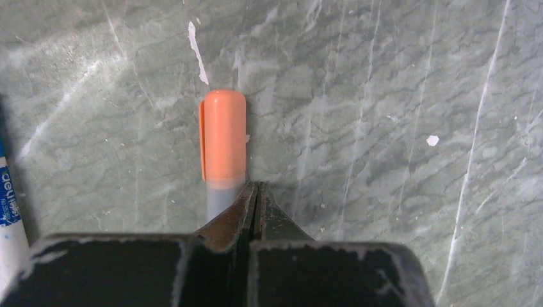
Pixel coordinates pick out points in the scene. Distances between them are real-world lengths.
The distance from the spot at (472, 190) to the spot at (159, 141) is nineteen centimetres.
The distance from the camera to the spot at (159, 141) is fourteen centimetres.
The camera's distance to the spot at (472, 190) is greater than its distance to the spot at (276, 219) by eight centimetres.
Between the spot at (152, 265) and the spot at (110, 110), the more distant from the lens is the spot at (110, 110).
Measured from the camera, the spot at (139, 67) is fourteen centimetres away.
From the spot at (276, 219) to the spot at (179, 191) it is eight centimetres.
The estimated depth of the spot at (179, 191) from the camera is fifteen centimetres.
Straight-line distance, the spot at (152, 265) to the spot at (139, 67): thirteen centimetres.
